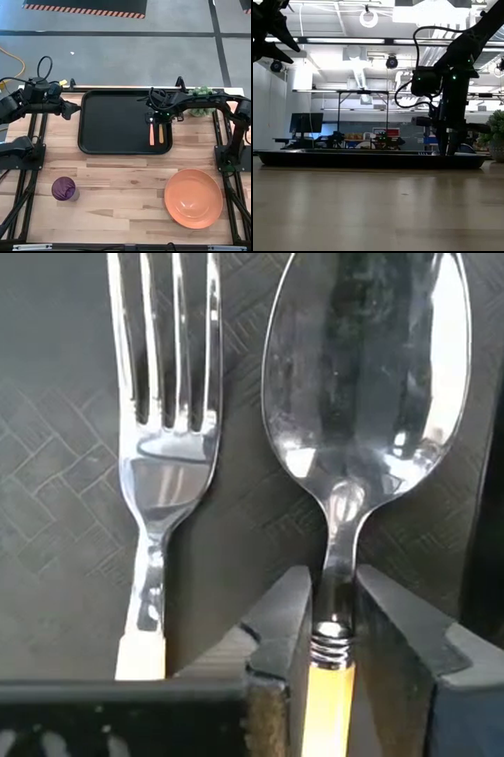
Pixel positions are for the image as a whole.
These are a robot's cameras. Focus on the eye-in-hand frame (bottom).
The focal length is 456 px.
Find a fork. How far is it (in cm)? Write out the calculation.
Pixel: (161, 421)
Edges: (120, 466), (214, 465)
Span in pixels = √((214 - 120)² + (466 - 465)²) = 94 px
Physical span ≈ 2.3 cm
Depth = focal length · physical span / span in pixels = 456 · 2.3 / 94 = 11.2 cm
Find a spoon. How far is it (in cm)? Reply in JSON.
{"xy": [364, 381], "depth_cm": 8.9}
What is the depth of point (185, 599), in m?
0.115
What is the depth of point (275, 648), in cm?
6.6
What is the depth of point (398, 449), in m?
0.092
